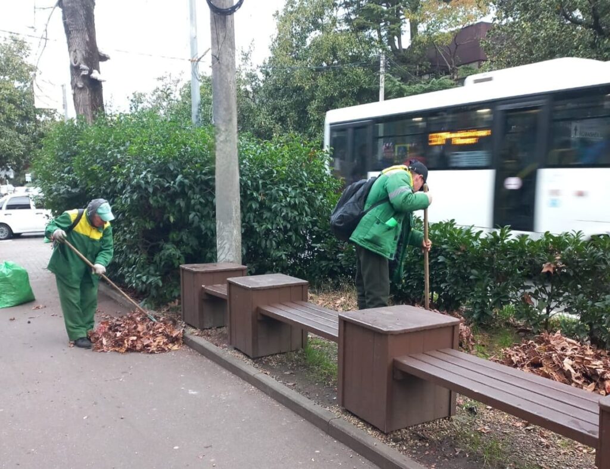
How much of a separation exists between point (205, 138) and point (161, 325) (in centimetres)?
253

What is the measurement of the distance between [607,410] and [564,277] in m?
2.89

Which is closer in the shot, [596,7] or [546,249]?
[546,249]

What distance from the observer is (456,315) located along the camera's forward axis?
5.95 metres

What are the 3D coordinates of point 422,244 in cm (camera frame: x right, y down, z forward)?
(113, 10, 532)

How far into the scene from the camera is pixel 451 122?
10055mm

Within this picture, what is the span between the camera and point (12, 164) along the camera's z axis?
30109 millimetres

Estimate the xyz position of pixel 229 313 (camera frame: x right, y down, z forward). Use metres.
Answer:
(-0.74, 0.79, 5.45)

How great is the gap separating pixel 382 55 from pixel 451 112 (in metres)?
11.4

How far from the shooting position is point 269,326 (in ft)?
17.0

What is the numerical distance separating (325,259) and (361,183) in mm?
2944

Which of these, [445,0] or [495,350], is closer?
[495,350]

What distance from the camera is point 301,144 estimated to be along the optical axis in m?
7.99

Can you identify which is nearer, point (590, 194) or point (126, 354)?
point (126, 354)

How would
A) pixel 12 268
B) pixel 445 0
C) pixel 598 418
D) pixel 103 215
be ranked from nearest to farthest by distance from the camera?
1. pixel 598 418
2. pixel 103 215
3. pixel 12 268
4. pixel 445 0

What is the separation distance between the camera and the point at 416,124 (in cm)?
1064

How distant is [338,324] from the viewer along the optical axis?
4246mm

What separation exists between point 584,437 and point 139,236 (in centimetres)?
592

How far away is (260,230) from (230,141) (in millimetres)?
1292

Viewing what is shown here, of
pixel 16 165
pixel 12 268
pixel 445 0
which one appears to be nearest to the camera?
pixel 12 268

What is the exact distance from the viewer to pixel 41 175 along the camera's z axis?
1026 cm

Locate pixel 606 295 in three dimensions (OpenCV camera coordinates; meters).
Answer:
(2.57, 0.52, 4.70)

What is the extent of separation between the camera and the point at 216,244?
707 centimetres
